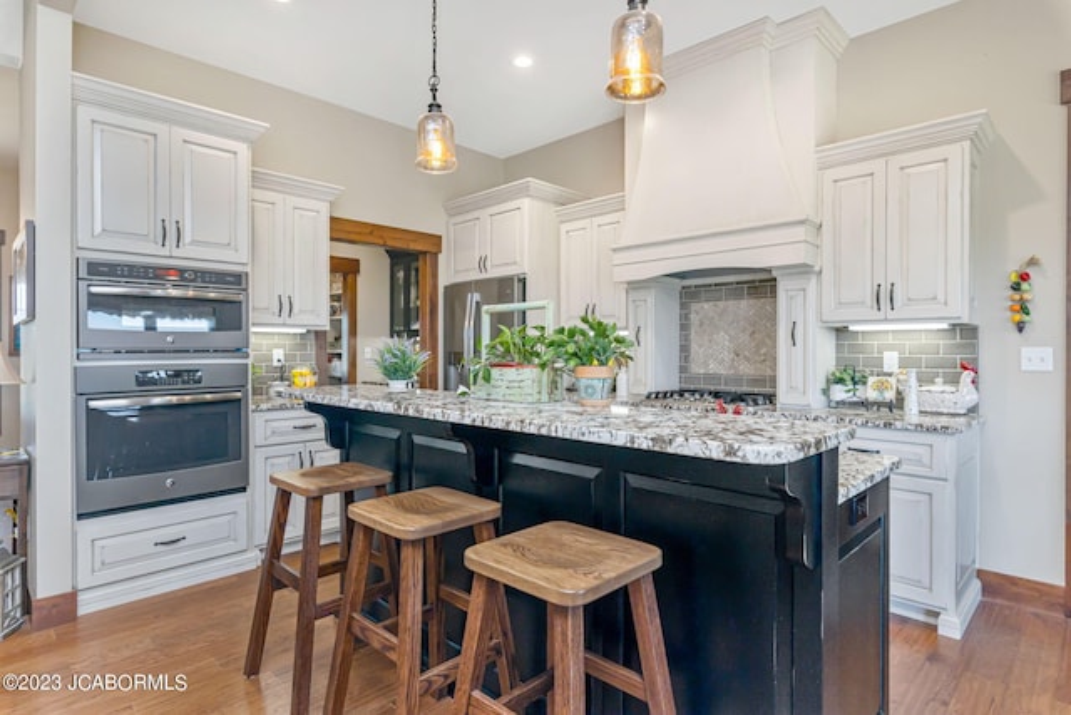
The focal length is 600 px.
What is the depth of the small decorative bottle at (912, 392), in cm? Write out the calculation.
Edges: (911, 368), (911, 421)
Physical span ~ 25.9 cm
Apparent span = 421 - 368 = 53 px
Distance from the camera = focal length * physical span / apparent span = 600 * 25.9 / 53 = 293.2 cm
